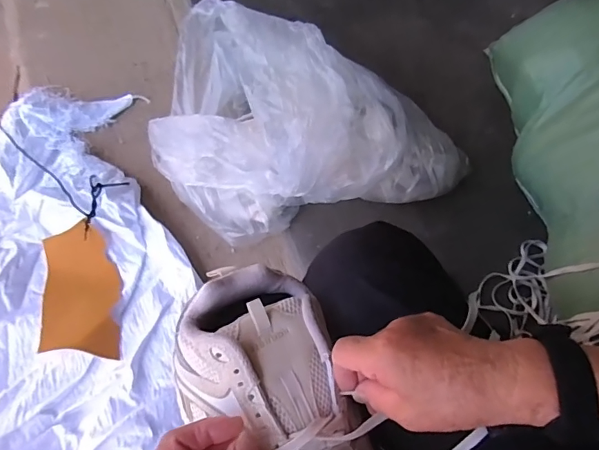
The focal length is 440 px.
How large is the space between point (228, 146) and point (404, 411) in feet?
1.763

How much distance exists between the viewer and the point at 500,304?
2.492 feet

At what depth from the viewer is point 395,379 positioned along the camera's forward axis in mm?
274

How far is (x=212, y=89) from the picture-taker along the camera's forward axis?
807mm

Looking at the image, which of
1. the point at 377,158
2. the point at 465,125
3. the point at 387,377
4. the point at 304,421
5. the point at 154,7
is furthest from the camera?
the point at 154,7

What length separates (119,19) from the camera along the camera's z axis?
111.2 centimetres

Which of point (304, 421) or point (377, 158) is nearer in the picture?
point (304, 421)

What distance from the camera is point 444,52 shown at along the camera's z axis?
0.984 meters

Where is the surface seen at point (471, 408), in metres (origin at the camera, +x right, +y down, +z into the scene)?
(0.104, 0.110, 0.255)

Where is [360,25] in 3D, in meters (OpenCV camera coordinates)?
(0.149, -0.475, 1.050)

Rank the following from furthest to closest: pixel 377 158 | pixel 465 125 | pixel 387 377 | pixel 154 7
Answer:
pixel 154 7, pixel 465 125, pixel 377 158, pixel 387 377

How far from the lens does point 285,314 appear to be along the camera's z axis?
0.344 metres

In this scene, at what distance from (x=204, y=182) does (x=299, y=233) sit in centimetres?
19.3

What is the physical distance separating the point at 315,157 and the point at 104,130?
0.550 m

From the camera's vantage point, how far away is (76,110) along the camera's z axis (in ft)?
3.131

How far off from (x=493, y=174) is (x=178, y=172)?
22.93 inches

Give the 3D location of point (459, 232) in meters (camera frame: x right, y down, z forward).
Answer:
(0.304, 0.014, 0.811)

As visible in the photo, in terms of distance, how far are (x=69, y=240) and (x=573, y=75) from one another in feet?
2.870

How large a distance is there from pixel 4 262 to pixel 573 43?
0.995 meters

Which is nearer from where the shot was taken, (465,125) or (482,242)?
(482,242)

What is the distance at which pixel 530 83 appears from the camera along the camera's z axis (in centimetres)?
69.8

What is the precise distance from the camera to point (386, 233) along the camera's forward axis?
0.397 metres

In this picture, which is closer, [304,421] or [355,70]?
[304,421]
